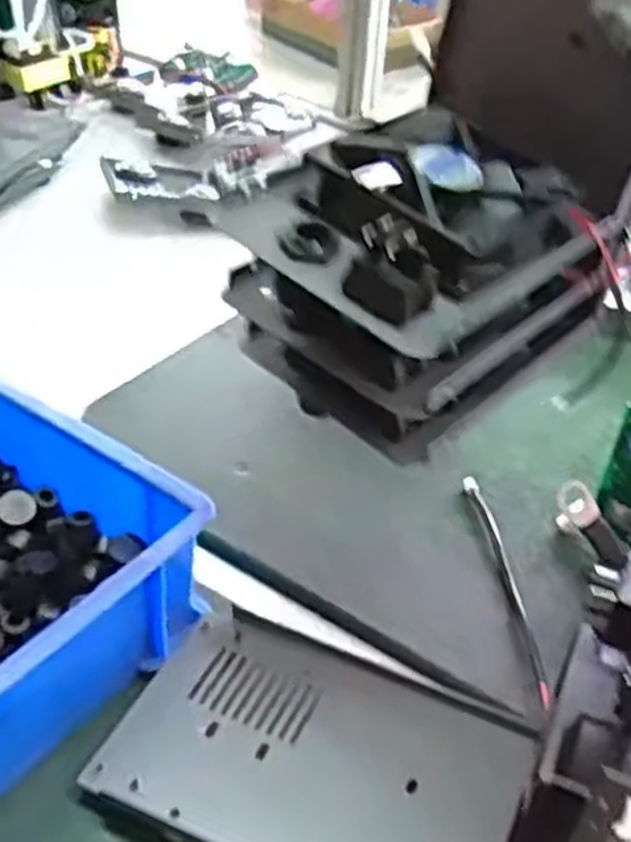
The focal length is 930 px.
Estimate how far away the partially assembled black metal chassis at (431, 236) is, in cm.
39.9
